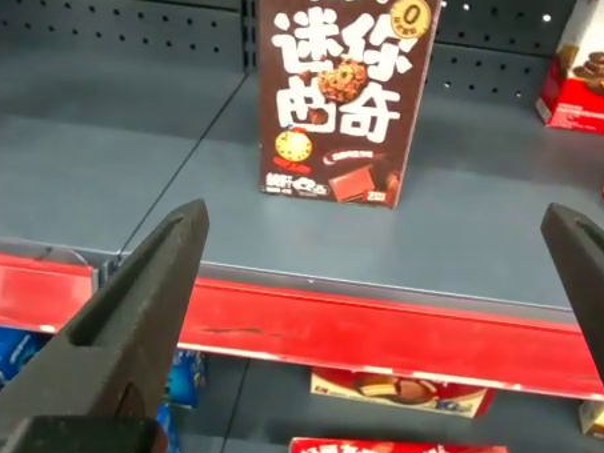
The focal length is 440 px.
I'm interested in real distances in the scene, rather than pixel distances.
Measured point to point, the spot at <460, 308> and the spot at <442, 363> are 1 inch apart.
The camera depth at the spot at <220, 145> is 12 inches.
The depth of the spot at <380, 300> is 8 inches.
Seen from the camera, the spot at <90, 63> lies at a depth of 17 inches.
